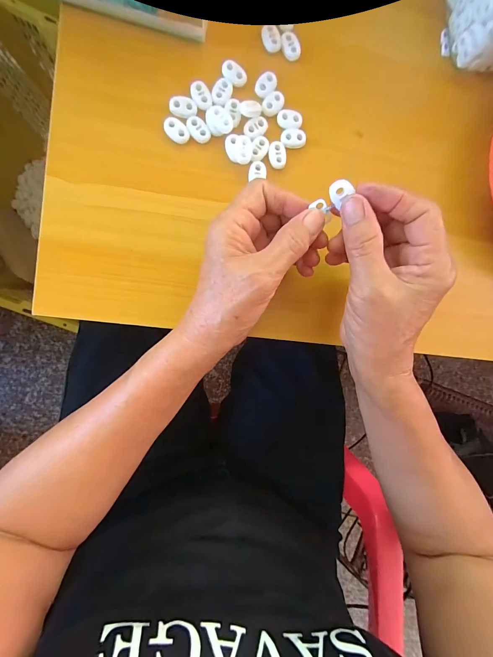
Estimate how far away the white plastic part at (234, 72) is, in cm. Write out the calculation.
Edge pixels: (222, 63), (245, 83)
True size ≈ 2.6 cm
Apparent size = √((245 - 222)² + (83 - 63)²) = 30 px
Focal length ≈ 300 px
Distance = focal length · true size / apparent size = 300 · 2.6 / 30 = 26.0 cm
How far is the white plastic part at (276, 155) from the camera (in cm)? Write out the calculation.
Edge pixels: (276, 140), (278, 170)
True size ≈ 2.6 cm
Apparent size = √((278 - 276)² + (170 - 140)²) = 30 px
Distance = focal length · true size / apparent size = 300 · 2.6 / 30 = 26.0 cm
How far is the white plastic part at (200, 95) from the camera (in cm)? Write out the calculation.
Edge pixels: (192, 82), (210, 107)
True size ≈ 2.5 cm
Apparent size = √((210 - 192)² + (107 - 82)²) = 31 px
Distance = focal length · true size / apparent size = 300 · 2.5 / 31 = 24.2 cm
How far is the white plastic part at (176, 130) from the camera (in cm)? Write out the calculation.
Edge pixels: (165, 119), (187, 141)
True size ≈ 2.7 cm
Apparent size = √((187 - 165)² + (141 - 119)²) = 31 px
Distance = focal length · true size / apparent size = 300 · 2.7 / 31 = 26.1 cm
